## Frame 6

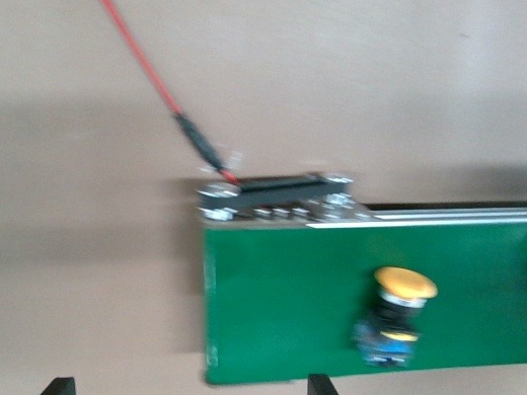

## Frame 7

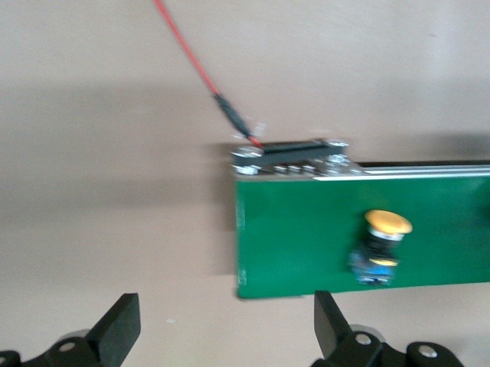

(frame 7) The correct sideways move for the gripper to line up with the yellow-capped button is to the right.
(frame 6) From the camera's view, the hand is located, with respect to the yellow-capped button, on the left.
